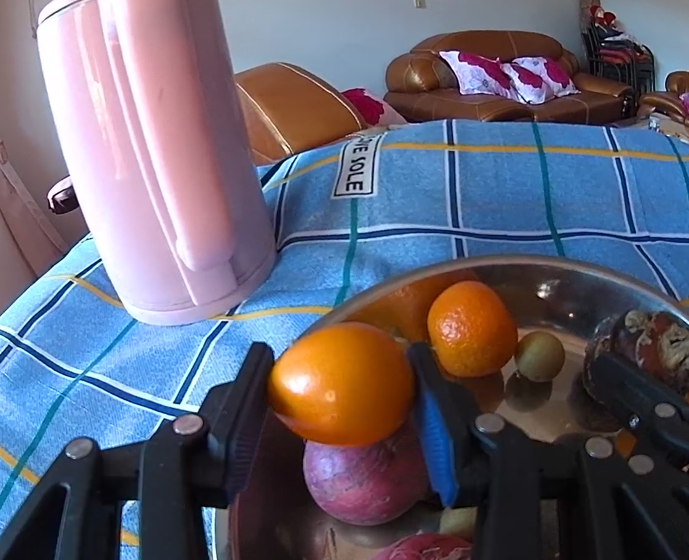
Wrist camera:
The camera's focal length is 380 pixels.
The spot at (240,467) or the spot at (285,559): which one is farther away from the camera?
the spot at (285,559)

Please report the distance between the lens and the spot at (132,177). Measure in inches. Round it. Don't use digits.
seven inches

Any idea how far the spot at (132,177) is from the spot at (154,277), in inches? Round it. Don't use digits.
three inches

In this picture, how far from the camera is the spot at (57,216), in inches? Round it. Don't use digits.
sixty-six inches

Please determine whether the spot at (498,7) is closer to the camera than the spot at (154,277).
no

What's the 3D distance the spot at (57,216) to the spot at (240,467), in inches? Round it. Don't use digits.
ninety-one inches

